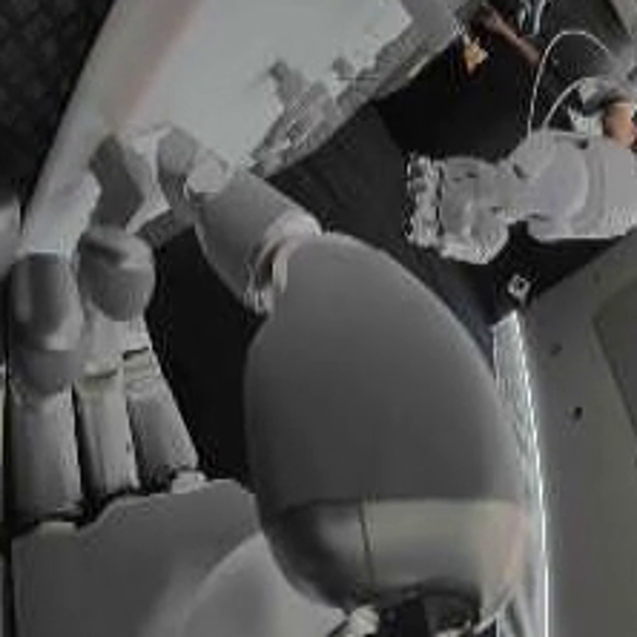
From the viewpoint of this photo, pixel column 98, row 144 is 0.104 m away.
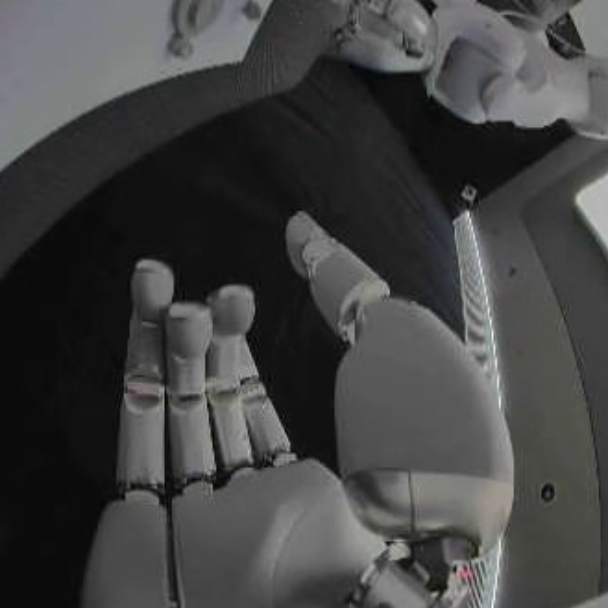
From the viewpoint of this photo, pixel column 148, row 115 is 0.227 m away.
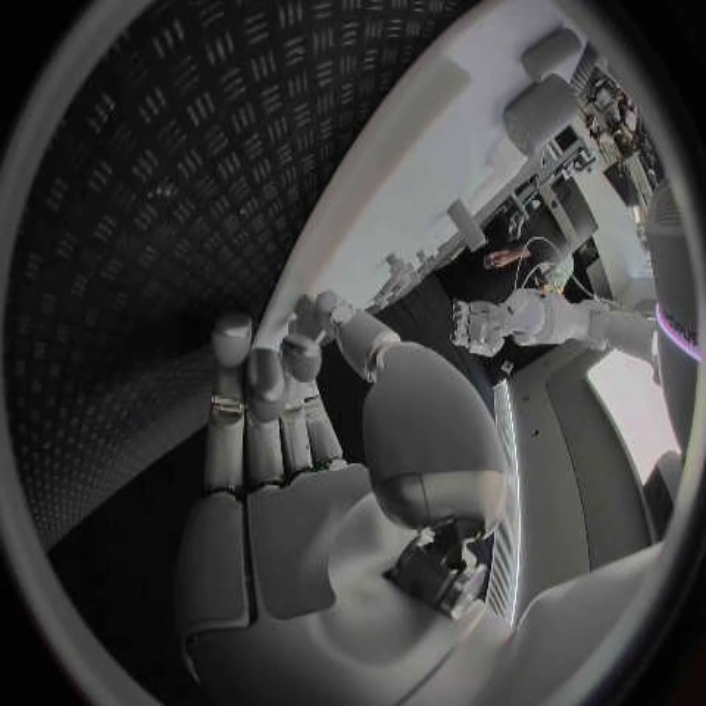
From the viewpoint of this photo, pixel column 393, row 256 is 0.137 m away.
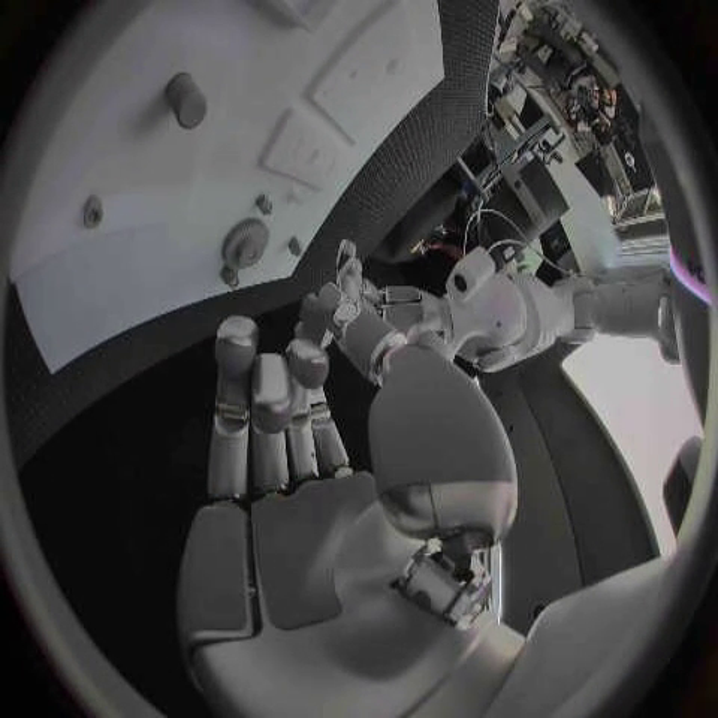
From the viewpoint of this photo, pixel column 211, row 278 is 0.207 m away.
